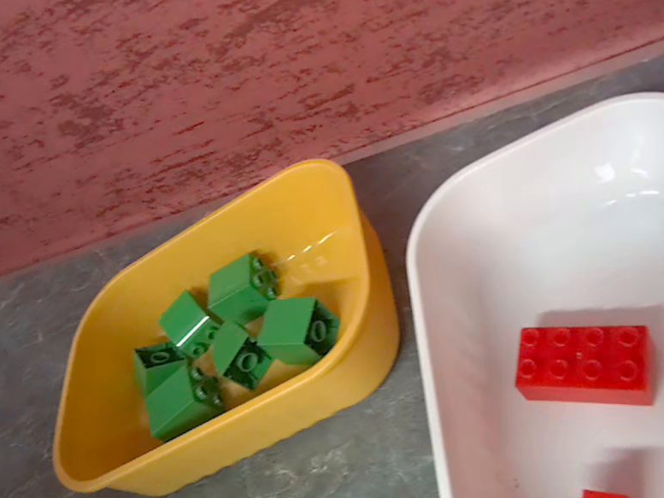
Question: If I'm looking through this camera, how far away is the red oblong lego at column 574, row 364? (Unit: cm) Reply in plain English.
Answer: Relative to the camera, the red oblong lego at column 574, row 364 sits at a depth of 28.5 cm.

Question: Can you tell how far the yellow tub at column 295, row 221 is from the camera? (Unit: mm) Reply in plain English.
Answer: Along the camera's viewing axis, the yellow tub at column 295, row 221 is 433 mm out.

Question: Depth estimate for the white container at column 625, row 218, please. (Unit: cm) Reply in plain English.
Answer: The range from the camera to the white container at column 625, row 218 is 32.8 cm.

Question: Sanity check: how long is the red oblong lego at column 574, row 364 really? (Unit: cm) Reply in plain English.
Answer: The physical length of the red oblong lego at column 574, row 364 comes to roughly 6.3 cm.

